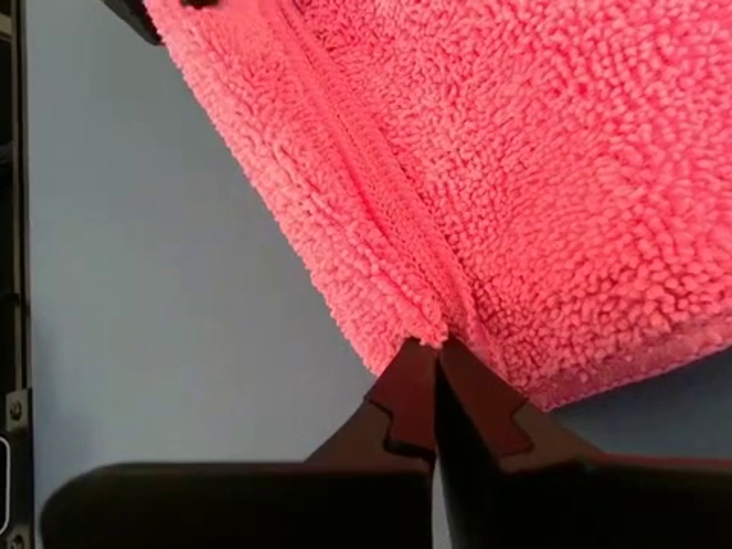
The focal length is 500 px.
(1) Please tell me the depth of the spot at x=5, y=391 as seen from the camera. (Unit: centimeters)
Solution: 24.3 cm.
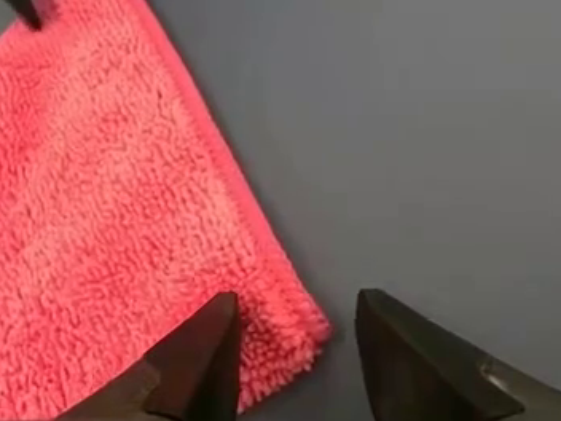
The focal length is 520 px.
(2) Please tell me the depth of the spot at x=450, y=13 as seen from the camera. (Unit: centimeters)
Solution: 13.2 cm.
